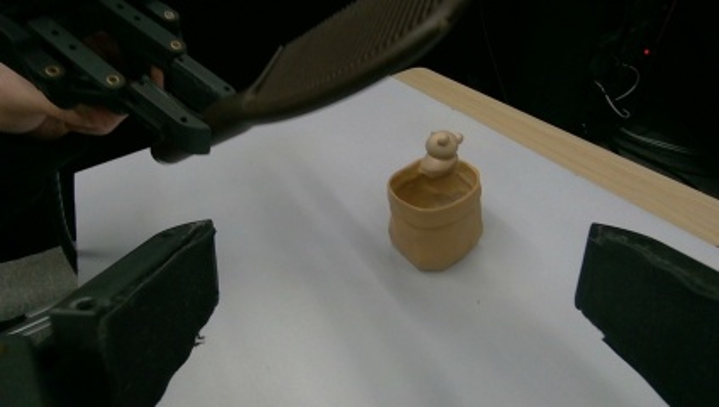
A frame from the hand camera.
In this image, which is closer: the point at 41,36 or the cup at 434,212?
The point at 41,36
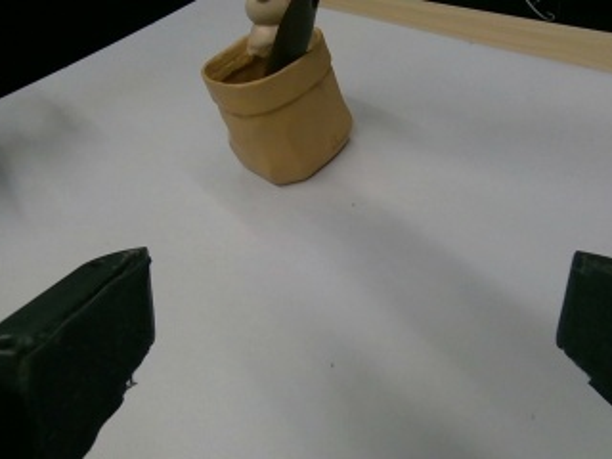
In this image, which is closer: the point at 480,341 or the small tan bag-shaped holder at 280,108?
The point at 480,341
